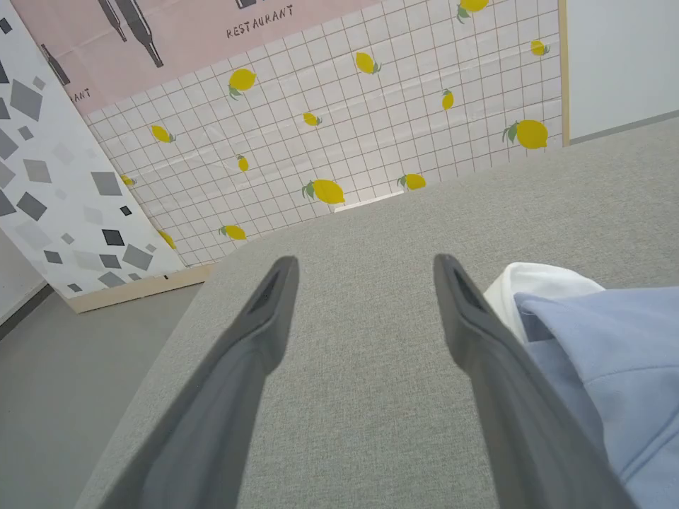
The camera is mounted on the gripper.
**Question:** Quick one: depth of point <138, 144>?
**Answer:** Approx. 98 cm

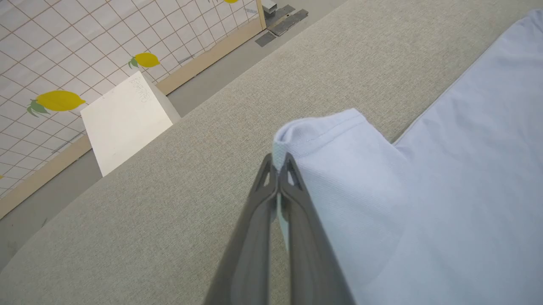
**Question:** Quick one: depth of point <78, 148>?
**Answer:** Approx. 69 cm

